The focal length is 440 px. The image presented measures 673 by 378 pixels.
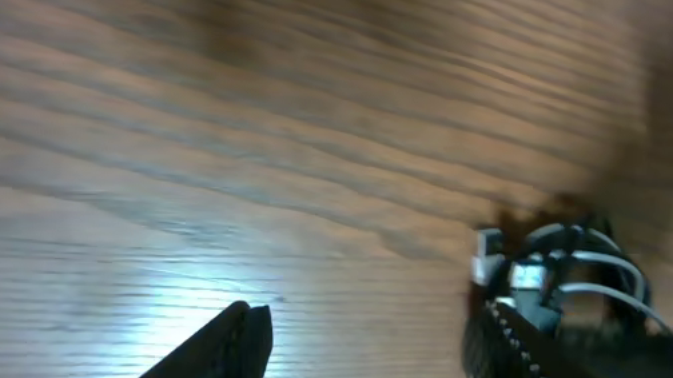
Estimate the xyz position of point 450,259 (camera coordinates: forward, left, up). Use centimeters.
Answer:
(20.4, -5.5, -3.4)

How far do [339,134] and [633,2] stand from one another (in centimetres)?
16.2

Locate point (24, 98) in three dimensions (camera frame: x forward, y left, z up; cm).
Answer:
(14.6, 10.0, 2.9)

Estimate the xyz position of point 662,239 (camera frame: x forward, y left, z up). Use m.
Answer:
(0.241, -0.193, -0.030)

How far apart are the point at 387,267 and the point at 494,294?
0.06m

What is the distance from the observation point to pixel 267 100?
0.544 ft

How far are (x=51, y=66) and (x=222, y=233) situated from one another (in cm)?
7.9

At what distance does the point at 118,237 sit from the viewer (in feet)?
0.54

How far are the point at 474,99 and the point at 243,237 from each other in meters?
0.12

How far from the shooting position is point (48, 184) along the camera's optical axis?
154 mm

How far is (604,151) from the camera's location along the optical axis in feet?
0.70

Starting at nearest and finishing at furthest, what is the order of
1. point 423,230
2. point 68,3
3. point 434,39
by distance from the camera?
1. point 68,3
2. point 434,39
3. point 423,230

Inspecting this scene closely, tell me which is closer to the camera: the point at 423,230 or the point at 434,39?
the point at 434,39

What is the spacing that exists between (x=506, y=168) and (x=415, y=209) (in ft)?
0.16

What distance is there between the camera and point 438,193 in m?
0.19

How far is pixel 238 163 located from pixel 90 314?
7.7 cm

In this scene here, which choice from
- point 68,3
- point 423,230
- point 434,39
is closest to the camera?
point 68,3

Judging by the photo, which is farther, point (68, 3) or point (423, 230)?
point (423, 230)

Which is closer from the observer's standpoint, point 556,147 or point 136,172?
point 136,172

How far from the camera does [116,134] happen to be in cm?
15.6

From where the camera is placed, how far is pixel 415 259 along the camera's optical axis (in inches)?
7.85

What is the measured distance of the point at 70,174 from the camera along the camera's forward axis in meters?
0.15

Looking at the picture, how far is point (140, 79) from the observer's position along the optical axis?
15.3cm
